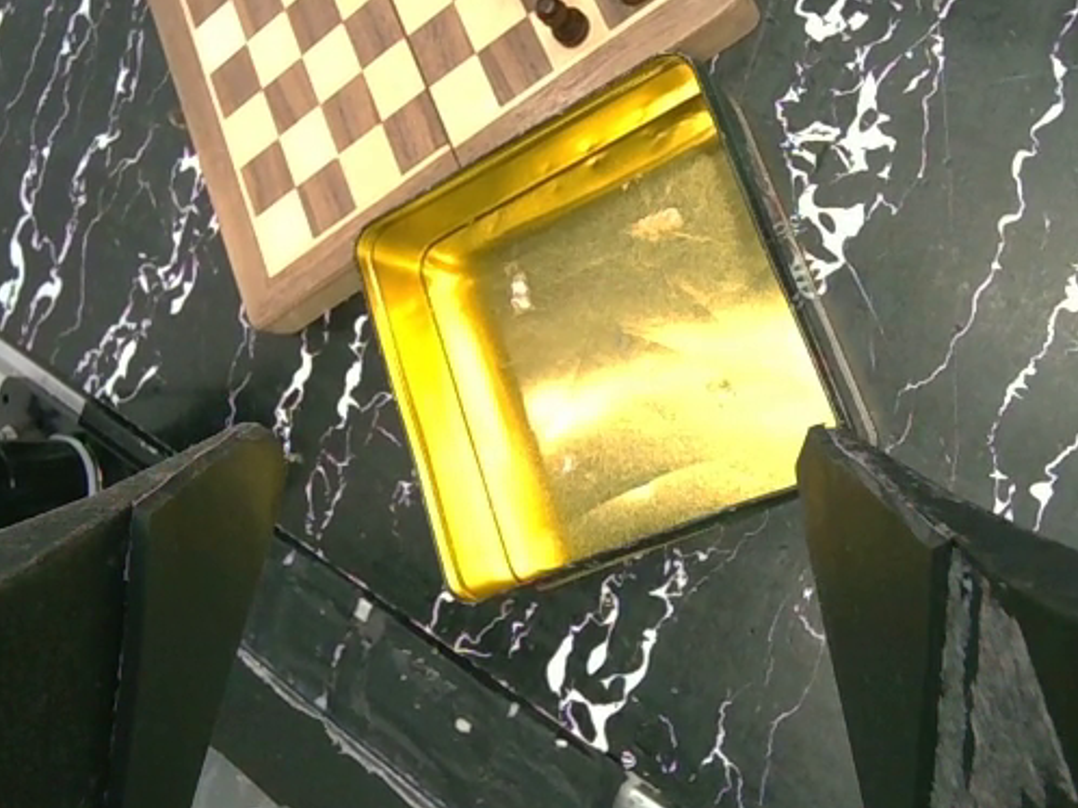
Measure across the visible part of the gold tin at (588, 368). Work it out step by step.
Real span ≈ 17.6 cm
Edge pixels: (501, 148), (657, 539)
Span in the image = √((657 - 501)² + (539 - 148)²) = 421 px
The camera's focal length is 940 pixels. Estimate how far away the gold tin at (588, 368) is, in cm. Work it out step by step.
Depth = focal length × real span / span in the image = 940 × 17.6 / 421 = 39.3 cm
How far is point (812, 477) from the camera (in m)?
0.14
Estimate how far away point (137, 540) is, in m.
0.10
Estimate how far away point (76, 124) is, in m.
0.59
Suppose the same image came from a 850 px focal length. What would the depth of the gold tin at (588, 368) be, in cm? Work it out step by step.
Depth = focal length × real span / span in the image = 850 × 17.6 / 421 = 35.5 cm
